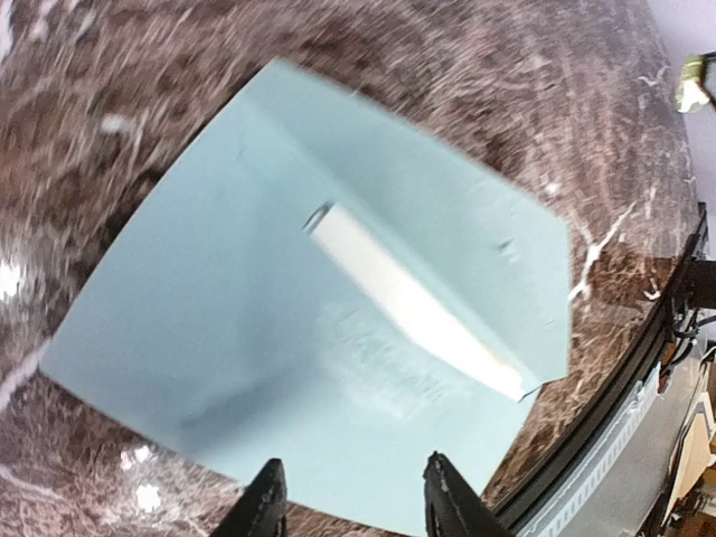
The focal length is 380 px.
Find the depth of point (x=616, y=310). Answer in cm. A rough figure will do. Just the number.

25

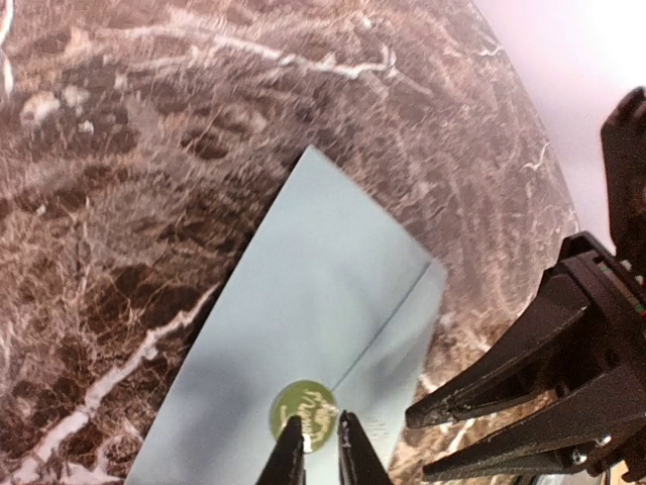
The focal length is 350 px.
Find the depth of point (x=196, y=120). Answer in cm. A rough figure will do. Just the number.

13

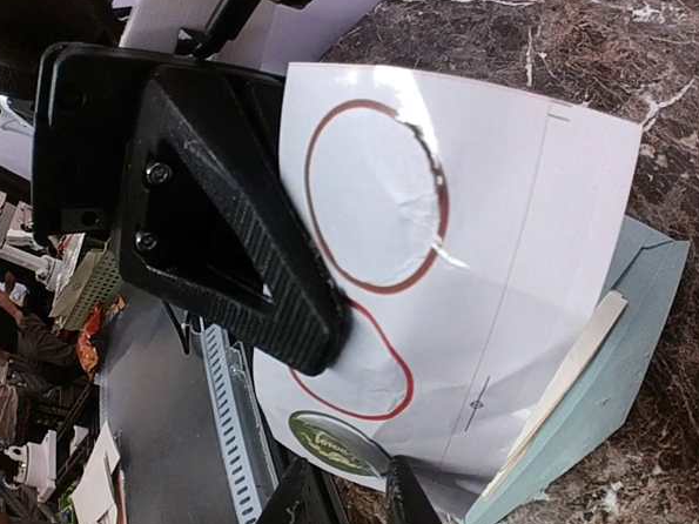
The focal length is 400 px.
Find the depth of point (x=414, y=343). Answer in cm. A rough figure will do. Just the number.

7

